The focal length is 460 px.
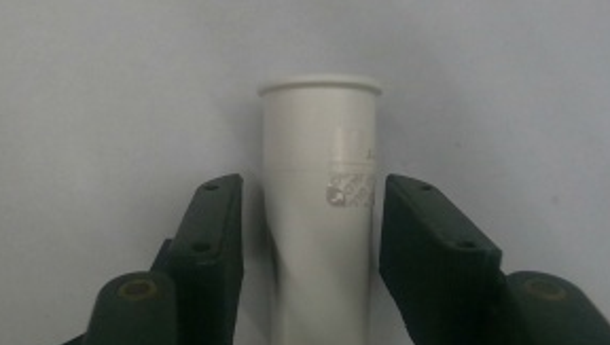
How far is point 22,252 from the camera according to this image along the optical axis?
101mm

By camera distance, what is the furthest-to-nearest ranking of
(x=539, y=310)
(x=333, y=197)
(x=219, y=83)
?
(x=219, y=83) → (x=333, y=197) → (x=539, y=310)

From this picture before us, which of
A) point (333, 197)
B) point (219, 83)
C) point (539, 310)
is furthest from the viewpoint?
point (219, 83)

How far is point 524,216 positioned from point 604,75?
4.5 centimetres

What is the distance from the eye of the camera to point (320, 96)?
91 millimetres

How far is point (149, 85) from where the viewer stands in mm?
108

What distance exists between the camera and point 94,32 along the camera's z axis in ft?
0.346

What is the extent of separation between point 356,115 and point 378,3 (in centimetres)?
4.2

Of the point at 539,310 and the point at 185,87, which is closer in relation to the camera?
the point at 539,310

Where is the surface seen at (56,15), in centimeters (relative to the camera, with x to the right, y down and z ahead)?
(-5.9, -3.7, 10.4)

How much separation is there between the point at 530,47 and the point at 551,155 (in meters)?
0.029

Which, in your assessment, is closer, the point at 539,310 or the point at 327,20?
the point at 539,310

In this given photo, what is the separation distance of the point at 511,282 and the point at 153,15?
0.094 metres

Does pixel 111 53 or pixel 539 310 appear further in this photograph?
pixel 111 53

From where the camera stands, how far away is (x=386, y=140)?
11.8cm

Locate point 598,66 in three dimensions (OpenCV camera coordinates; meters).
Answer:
(0.078, -0.028, 0.131)

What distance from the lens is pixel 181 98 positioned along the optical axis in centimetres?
10.9

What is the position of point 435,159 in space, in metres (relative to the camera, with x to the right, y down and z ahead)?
(0.033, -0.003, 0.121)

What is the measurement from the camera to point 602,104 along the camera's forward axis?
131 millimetres

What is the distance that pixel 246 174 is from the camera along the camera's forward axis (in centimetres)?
11.1

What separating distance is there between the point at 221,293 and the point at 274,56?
67 millimetres

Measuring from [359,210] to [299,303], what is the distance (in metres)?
0.022

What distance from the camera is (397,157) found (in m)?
0.119
